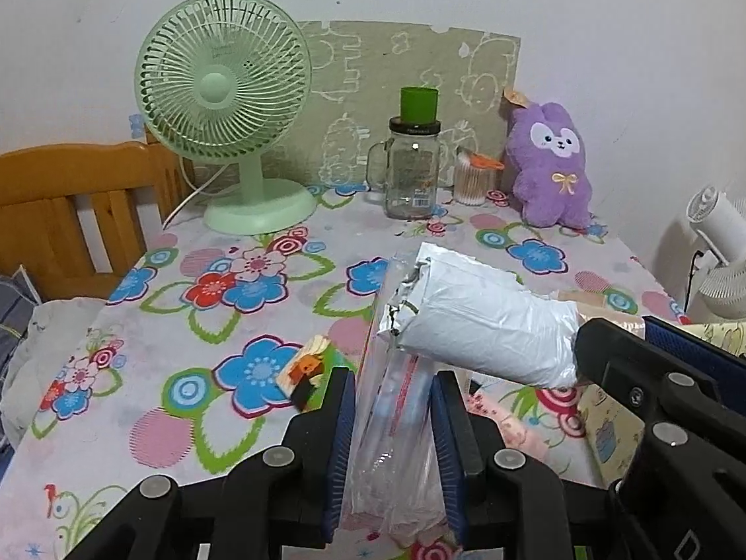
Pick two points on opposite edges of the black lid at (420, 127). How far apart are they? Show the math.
True size ≈ 6.9 cm
Edges: (389, 124), (440, 129)
Size in pixels = sqrt((440 - 389)^2 + (129 - 124)^2) = 51 px
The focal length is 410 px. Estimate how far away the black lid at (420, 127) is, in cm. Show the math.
Distance = focal length * true size / size in pixels = 410 * 6.9 / 51 = 55.5 cm
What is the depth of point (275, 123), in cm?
43.9
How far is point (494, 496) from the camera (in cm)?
7.1
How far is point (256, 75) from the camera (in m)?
0.383
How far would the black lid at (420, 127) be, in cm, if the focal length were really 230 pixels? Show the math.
Distance = focal length * true size / size in pixels = 230 * 6.9 / 51 = 31.1 cm
